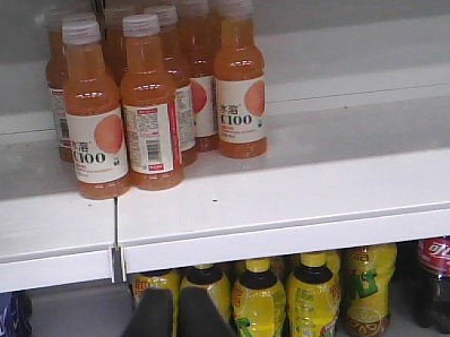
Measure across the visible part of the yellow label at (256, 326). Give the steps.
True span ≈ 5.5 cm
Edges: (238, 326), (282, 326)
Span in the image = 282 − 238 = 44 px
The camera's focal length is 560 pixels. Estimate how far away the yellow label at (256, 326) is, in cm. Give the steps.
Depth = focal length × true span ÷ span in the image = 560 × 5.5 ÷ 44 = 70.0 cm
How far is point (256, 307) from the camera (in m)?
0.69
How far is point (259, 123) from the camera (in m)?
0.72
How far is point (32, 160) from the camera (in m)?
0.79
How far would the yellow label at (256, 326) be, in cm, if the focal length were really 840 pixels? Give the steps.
Depth = focal length × true span ÷ span in the image = 840 × 5.5 ÷ 44 = 105.0 cm
